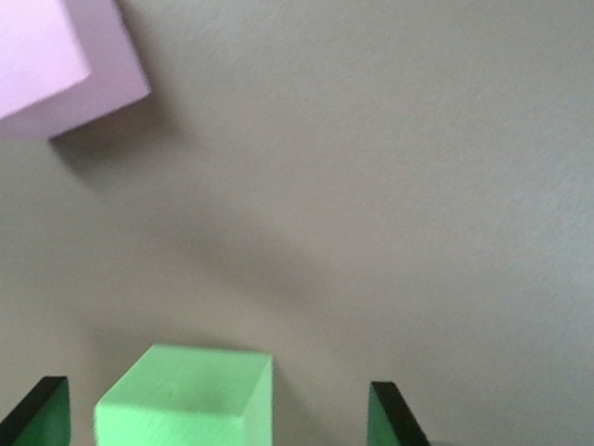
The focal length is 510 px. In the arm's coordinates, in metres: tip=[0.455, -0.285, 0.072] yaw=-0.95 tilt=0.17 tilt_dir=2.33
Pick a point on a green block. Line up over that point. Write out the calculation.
Green block: pixel (185, 432)
Where the gripper would land: (258, 325)
Error right in the picture: about -0.020 m
Error up in the picture: about -0.024 m
Picture right, in the arm's axes = (cos(yaw), sin(yaw)) = (cos(-0.95), sin(-0.95)) = (0.582, -0.813)
Picture up, in the arm's axes = (-sin(yaw), cos(yaw)) = (0.813, 0.582)
Move = error right * picture right + error up * picture up = -0.020 * (0.582, -0.813) + (-0.024) * (0.813, 0.582) = (-0.031, 0.002) m
Target = tip + move = (0.455, -0.285) + (-0.031, 0.002) = (0.424, -0.283) m
Length of the move = sqrt((-0.031)^2 + 0.002^2) = 0.031 m
Lined up before moving (within 0.02 m)? 0.031 >= 0.02, so no
